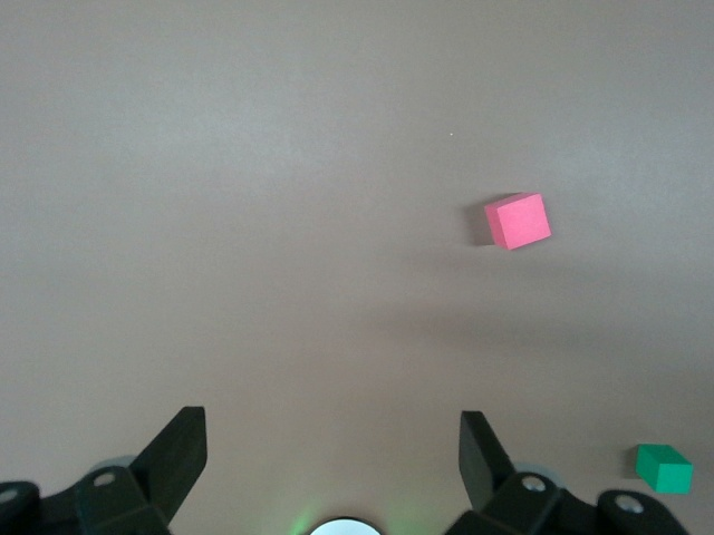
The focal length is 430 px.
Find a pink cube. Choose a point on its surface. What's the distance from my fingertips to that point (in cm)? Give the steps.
Where the fingertips would meet: at (333, 435), depth ≈ 16.4 cm
Pink cube: at (517, 217), depth ≈ 56.4 cm
Ahead = object depth - fingertip depth = 56.4 - 16.4 = 40.0 cm
Right of the fingertips ≈ 21.5 cm
Down from the fingertips ≈ -13.3 cm
Straight-line distance = √(ahead² + right² + down²) = √(40.0² + 21.5² + (-13.3)²) = 47.3 cm
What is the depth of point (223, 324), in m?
0.66
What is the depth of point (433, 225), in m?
0.63
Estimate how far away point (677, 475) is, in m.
0.64
